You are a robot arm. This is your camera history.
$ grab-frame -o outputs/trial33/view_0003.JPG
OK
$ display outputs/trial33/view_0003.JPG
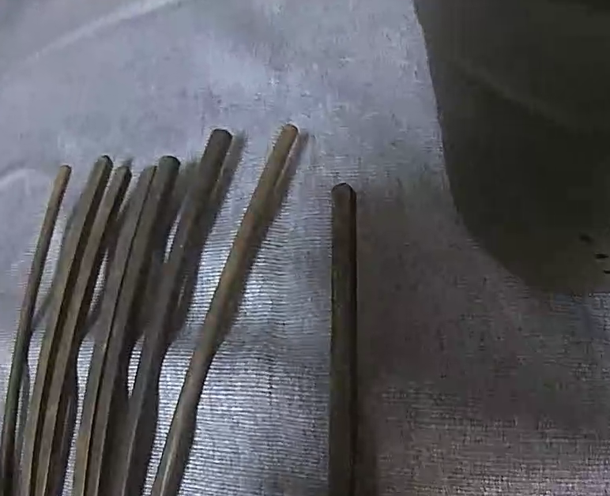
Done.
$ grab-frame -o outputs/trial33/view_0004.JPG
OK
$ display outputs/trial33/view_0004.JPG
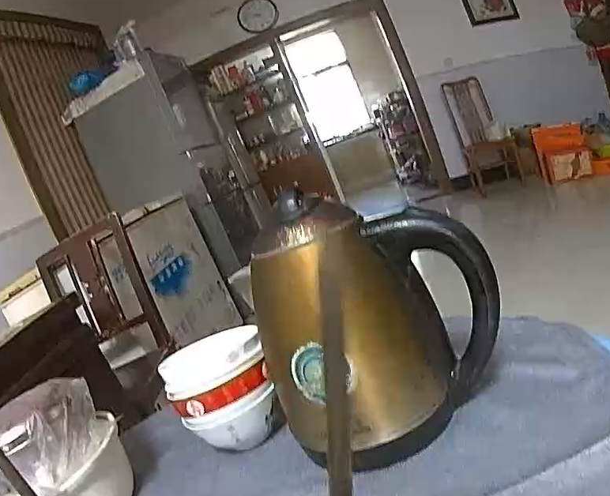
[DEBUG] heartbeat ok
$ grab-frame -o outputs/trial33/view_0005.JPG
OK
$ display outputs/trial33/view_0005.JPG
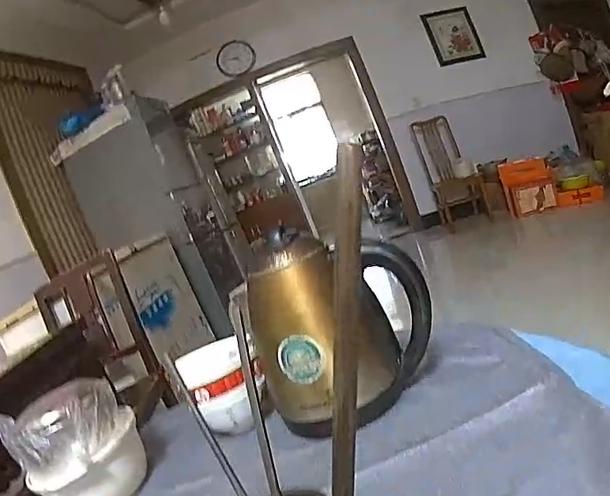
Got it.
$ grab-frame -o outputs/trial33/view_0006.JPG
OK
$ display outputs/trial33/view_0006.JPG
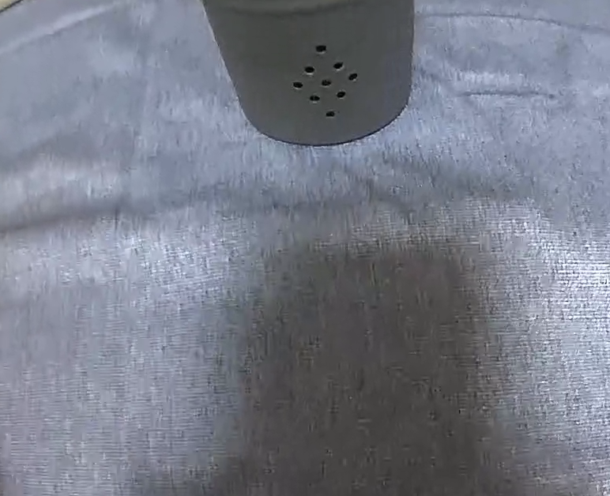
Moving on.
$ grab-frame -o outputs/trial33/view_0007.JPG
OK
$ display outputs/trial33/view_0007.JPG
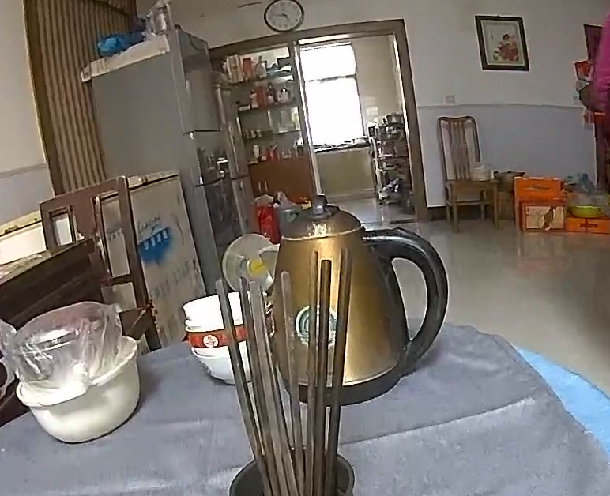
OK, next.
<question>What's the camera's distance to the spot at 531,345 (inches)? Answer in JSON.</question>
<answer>{"answer_in": 74.3}</answer>
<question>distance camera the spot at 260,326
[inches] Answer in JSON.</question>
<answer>{"answer_in": 13.6}</answer>
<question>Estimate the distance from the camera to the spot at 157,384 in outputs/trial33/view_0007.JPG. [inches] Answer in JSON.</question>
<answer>{"answer_in": 26.5}</answer>
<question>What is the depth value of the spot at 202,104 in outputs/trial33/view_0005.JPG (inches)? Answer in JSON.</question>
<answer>{"answer_in": 180.2}</answer>
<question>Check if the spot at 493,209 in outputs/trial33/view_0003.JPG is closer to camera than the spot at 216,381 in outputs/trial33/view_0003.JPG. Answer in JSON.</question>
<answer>{"answer": true}</answer>
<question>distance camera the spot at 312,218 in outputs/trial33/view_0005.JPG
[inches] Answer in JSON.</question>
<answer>{"answer_in": 199.7}</answer>
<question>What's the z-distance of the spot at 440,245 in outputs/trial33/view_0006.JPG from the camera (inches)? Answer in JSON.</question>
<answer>{"answer_in": 6.6}</answer>
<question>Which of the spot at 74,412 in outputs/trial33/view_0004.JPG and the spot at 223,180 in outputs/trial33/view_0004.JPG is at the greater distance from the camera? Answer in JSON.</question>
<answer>{"answer": "spot at 223,180 in outputs/trial33/view_0004.JPG"}</answer>
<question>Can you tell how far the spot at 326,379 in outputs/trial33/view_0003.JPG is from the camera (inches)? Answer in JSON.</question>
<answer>{"answer_in": 4.8}</answer>
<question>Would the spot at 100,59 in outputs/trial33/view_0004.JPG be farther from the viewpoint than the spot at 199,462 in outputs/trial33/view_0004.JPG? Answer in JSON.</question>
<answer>{"answer": true}</answer>
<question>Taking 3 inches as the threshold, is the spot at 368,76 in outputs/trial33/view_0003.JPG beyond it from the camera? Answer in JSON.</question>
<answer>{"answer": true}</answer>
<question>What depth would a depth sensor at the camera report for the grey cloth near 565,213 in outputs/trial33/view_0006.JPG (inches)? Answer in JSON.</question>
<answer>{"answer_in": 6.6}</answer>
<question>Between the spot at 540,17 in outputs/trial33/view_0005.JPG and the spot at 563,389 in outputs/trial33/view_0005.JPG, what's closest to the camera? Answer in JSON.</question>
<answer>{"answer": "spot at 563,389 in outputs/trial33/view_0005.JPG"}</answer>
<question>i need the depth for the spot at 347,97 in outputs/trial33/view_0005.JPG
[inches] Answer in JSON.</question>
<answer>{"answer_in": 184.9}</answer>
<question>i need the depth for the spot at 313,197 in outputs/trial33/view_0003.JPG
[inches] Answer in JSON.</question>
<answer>{"answer_in": 5.8}</answer>
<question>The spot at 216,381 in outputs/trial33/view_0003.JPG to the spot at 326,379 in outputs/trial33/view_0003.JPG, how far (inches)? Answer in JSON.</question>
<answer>{"answer_in": 1.3}</answer>
